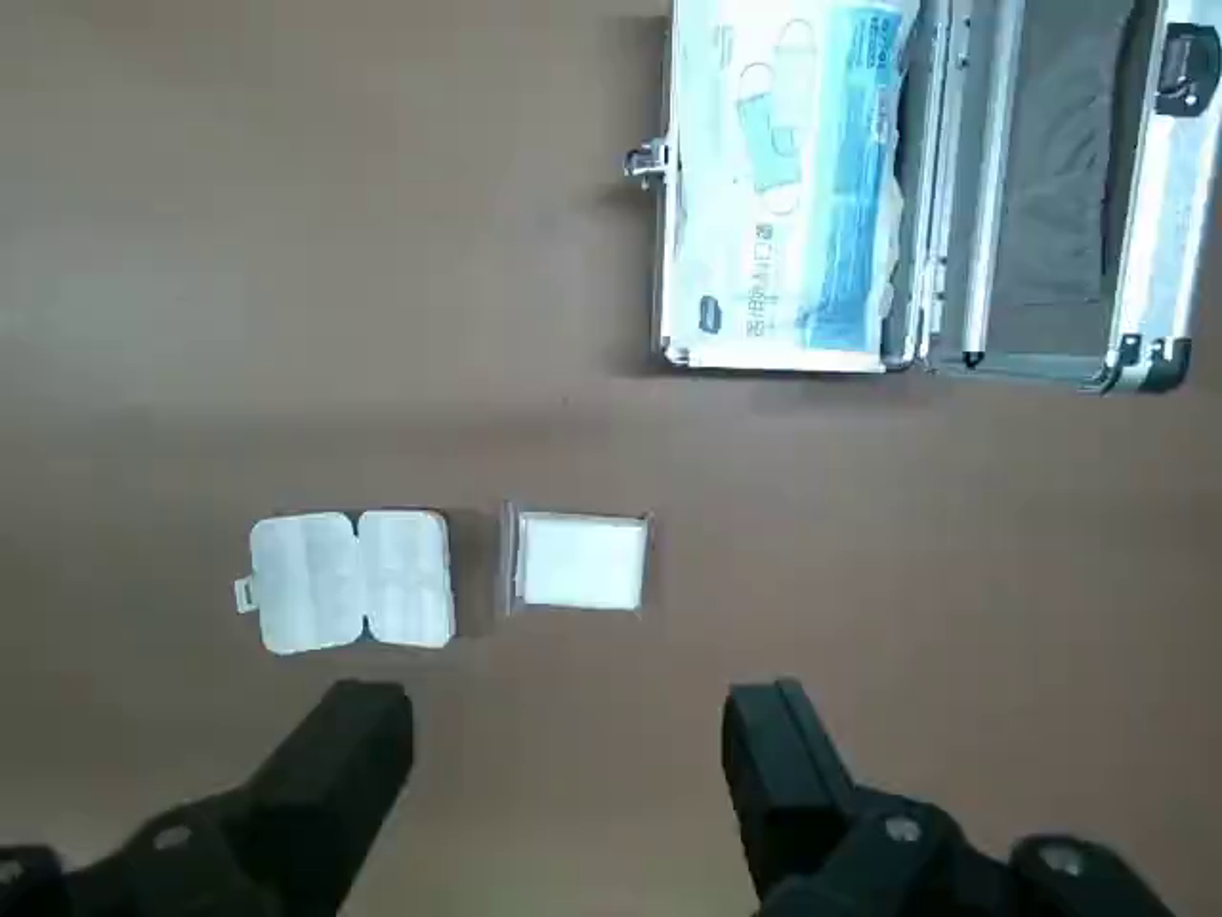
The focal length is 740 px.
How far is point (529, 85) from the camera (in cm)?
54.2
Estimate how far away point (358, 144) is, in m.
0.547
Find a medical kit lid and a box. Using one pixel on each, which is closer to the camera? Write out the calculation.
Medical kit lid: at (1070, 191), depth ≈ 36.3 cm
Box: at (577, 562), depth ≈ 57.8 cm
Compare the depths: 36.3 < 57.8
Closer: medical kit lid
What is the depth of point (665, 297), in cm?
45.9
